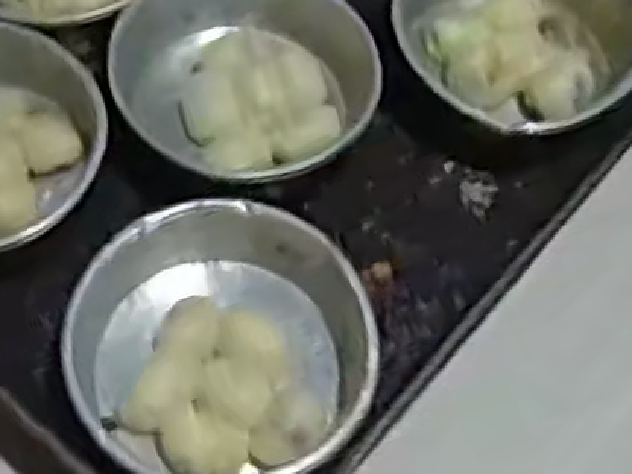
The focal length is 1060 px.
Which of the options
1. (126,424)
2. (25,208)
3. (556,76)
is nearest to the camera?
(126,424)

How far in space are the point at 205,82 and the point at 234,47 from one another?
0.117 feet

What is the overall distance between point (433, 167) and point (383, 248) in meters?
0.069

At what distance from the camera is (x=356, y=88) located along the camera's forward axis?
66.4 centimetres

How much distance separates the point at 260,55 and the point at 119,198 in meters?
0.132

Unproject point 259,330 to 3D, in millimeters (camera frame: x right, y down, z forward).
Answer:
(-31, 49, 568)

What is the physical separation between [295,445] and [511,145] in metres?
0.235

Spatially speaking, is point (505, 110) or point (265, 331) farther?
point (505, 110)

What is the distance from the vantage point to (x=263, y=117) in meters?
0.639

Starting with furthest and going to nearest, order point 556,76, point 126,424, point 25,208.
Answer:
point 556,76 > point 25,208 > point 126,424

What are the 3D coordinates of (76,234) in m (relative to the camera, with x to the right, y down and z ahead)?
(-0.136, -0.001, 0.595)

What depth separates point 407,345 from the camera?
605mm

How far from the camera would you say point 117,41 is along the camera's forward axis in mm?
615

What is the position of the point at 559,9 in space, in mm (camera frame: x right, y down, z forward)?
(158, -148, 702)

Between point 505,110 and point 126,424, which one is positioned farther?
point 505,110

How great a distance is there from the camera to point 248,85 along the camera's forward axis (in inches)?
25.28

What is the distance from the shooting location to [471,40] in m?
0.672

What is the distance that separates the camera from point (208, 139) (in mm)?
627

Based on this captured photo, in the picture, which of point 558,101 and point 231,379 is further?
point 558,101

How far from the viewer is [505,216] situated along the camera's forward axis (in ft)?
2.115

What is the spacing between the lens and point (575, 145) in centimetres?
65.5

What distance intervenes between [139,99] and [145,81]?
0.044 ft

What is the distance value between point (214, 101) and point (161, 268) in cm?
11.0
